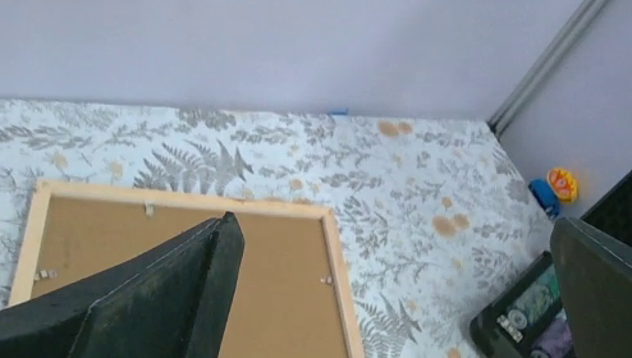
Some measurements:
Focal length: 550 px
**Question:** Which is further off, point 141,129 or point 479,166?
**Answer:** I'd go with point 479,166.

**Question:** Could you check which is nearer to the camera, point 361,108 or point 499,118?
**Answer:** It's point 361,108.

**Question:** How much distance separates the camera from point 590,102? Roughly is fine.
**Answer:** The depth is 92 centimetres.

**Question:** Please verify whether the lens is less than 200 centimetres from point 489,145.
**Answer:** Yes.

**Question:** What's the distance from my viewpoint to point 545,143? Roughly is fine.
**Answer:** Point 545,143 sits about 101 centimetres away.

**Question:** what's the real distance point 489,145 to point 141,129
Roughly is fine.
**Answer:** approx 61 centimetres

